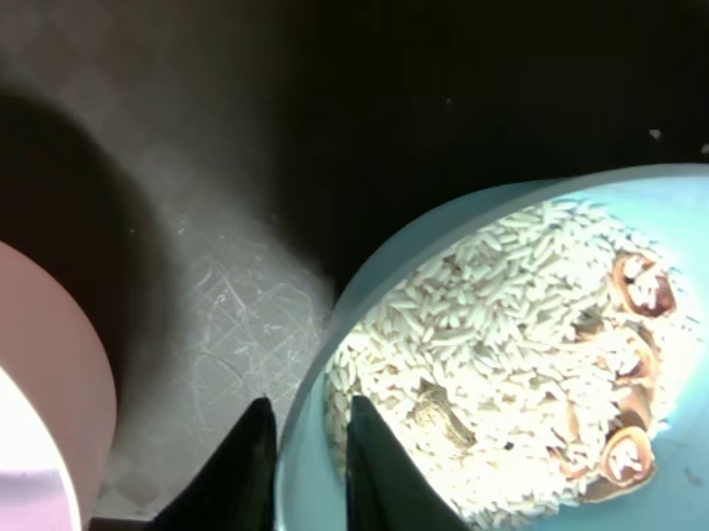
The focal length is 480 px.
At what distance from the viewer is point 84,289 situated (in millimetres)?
130

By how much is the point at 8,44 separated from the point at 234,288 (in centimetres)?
8.3

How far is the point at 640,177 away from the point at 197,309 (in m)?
0.113

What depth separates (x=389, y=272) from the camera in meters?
0.116

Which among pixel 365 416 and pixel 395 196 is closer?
pixel 365 416

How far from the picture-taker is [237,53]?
0.112 metres

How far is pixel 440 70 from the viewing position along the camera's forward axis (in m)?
0.116

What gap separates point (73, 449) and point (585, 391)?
0.420 feet

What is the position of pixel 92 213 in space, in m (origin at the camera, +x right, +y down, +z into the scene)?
(-0.071, -0.014, 0.123)

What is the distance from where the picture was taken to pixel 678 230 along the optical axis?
0.118m

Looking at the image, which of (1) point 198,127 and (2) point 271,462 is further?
(1) point 198,127

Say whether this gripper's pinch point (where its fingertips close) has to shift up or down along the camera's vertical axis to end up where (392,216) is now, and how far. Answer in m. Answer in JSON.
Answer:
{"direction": "up", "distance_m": 0.047}

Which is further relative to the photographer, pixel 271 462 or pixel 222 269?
pixel 222 269

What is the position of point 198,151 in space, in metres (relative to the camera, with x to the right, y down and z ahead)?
(-0.040, -0.029, 0.119)

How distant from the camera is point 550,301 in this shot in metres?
0.126

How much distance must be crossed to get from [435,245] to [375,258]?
0.72 inches

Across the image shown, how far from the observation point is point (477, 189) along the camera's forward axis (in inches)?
4.94

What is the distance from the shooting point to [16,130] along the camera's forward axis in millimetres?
115

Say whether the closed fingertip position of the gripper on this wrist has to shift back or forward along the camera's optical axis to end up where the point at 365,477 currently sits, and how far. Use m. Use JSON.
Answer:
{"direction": "back", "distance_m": 0.021}

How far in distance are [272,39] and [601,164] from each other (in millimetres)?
86

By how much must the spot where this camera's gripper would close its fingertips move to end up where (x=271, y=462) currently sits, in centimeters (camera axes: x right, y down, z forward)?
(-0.4, -0.2, -1.6)

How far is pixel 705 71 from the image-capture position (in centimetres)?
11.8

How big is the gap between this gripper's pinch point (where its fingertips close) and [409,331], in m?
0.044

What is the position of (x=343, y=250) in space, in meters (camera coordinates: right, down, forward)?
(-0.003, -0.004, 0.129)

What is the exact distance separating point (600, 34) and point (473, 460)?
11.2 cm
